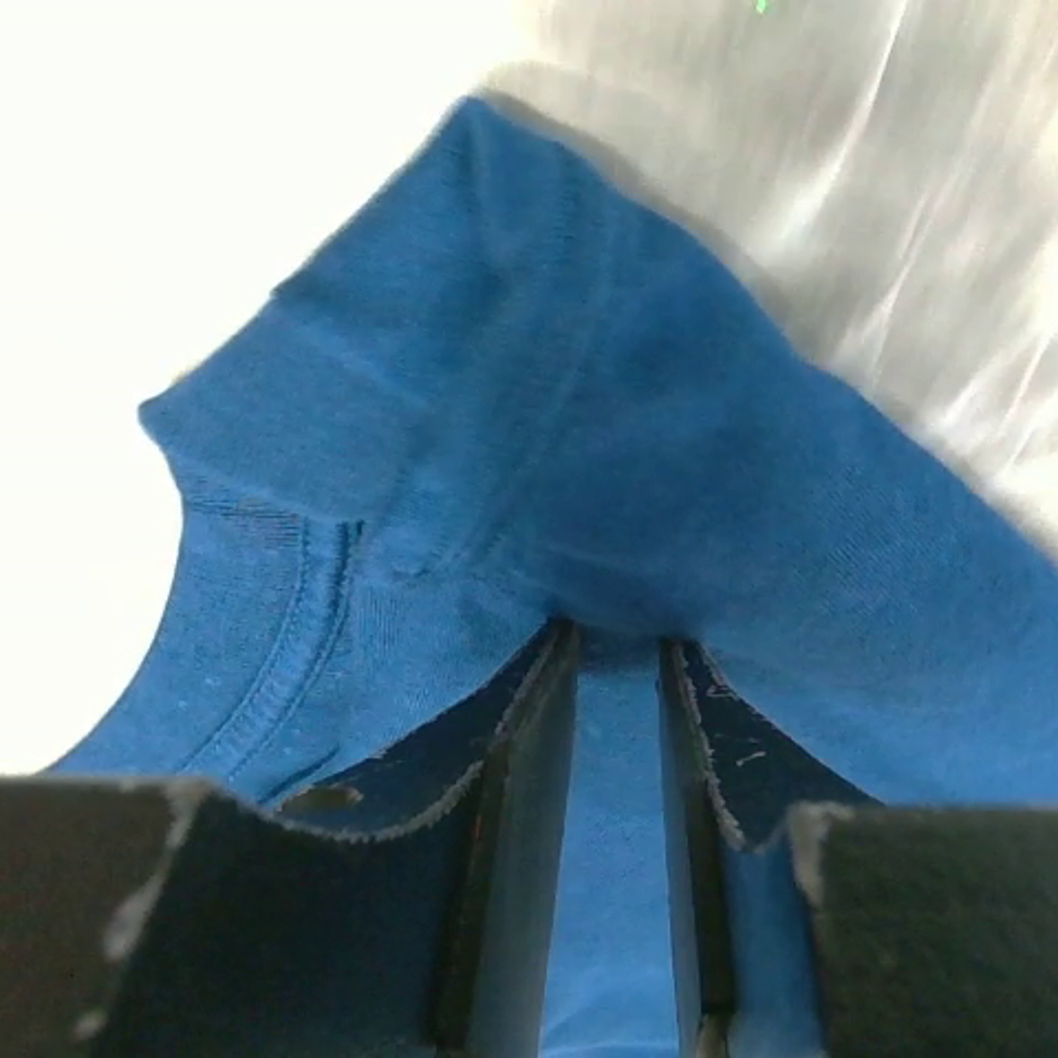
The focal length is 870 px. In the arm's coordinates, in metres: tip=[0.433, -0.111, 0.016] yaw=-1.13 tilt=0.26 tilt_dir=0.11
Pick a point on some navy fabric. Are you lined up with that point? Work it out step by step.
Navy fabric: pixel (512, 408)
Spot straight below the gripper: (613, 616)
Offset right in the picture ≈ -0.014 m
Offset up in the picture ≈ 0.042 m
Picture right, in the arm's axes = (cos(yaw), sin(yaw)) = (cos(-1.13), sin(-1.13)) = (0.427, -0.904)
Picture up, in the arm's axes = (-sin(yaw), cos(yaw)) = (0.904, 0.427)
Move = offset right · picture right + offset up · picture up = -0.014 · (0.427, -0.904) + 0.042 · (0.904, 0.427) = (0.032, 0.031) m
Goal = tip + move = (0.433, -0.111) + (0.032, 0.031) = (0.465, -0.080) m
Length of the move = √(0.032² + 0.031²) = 0.045 m
Lined up (within 0.02 m)? 0.045 ≥ 0.02, so no
